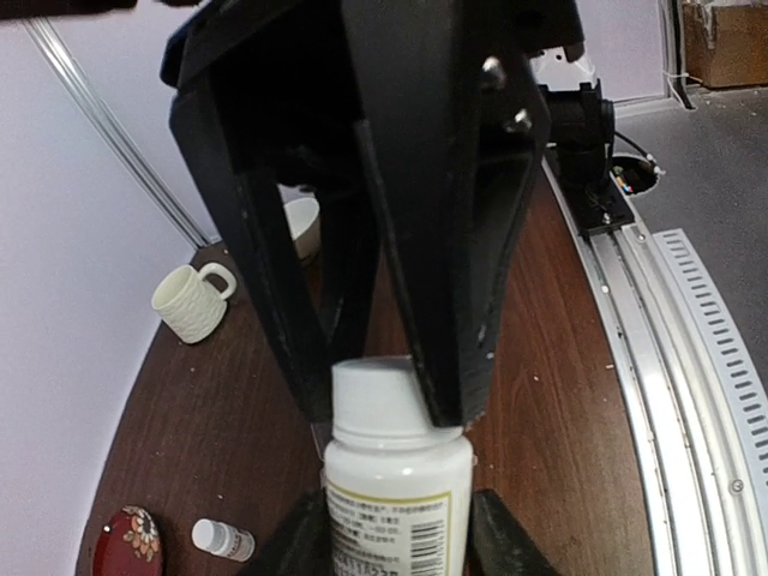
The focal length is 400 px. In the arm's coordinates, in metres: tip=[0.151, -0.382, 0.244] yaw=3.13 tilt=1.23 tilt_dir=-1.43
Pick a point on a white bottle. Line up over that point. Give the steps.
White bottle: at (396, 492)
Where the gripper would land: (399, 509)
Offset right in the image ≈ 0.010 m
Offset up in the image ≈ -0.004 m
Image right, in the arm's axes = (cos(yaw), sin(yaw)) = (cos(3.13), sin(3.13)) = (-1.000, 0.012)
Image up, in the arm's axes = (-sin(yaw), cos(yaw)) = (-0.012, -1.000)
Move = offset right × image right + offset up × image up = 0.010 × (-1.000, 0.012) + (-0.004) × (-0.012, -1.000) = (-0.010, 0.004) m
Goal = tip + move = (0.151, -0.382) + (-0.010, 0.004) = (0.141, -0.378) m
Distance to move = √((-0.010)² + 0.004²) = 0.011 m
Lined up before the move (within 0.02 m)? 0.011 < 0.02, so yes
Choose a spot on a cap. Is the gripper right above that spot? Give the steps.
Cap: at (379, 390)
Where the gripper would land: (399, 509)
Offset right in the image ≈ 0.012 m, after correcting for the viewing angle (in raw pixels, the point is left of the landing spot)
Offset up in the image ≈ 0.012 m
Image right, in the arm's axes = (cos(yaw), sin(yaw)) = (cos(3.13), sin(3.13)) = (-1.000, 0.012)
Image up, in the arm's axes = (-sin(yaw), cos(yaw)) = (-0.012, -1.000)
Move = offset right × image right + offset up × image up = 0.012 × (-1.000, 0.012) + 0.012 × (-0.012, -1.000) = (-0.012, -0.012) m
Goal = tip + move = (0.151, -0.382) + (-0.012, -0.012) = (0.139, -0.394) m
Distance to move = √((-0.012)² + (-0.012)²) = 0.017 m
Lined up (within 0.02 m)? 0.017 < 0.02, so yes
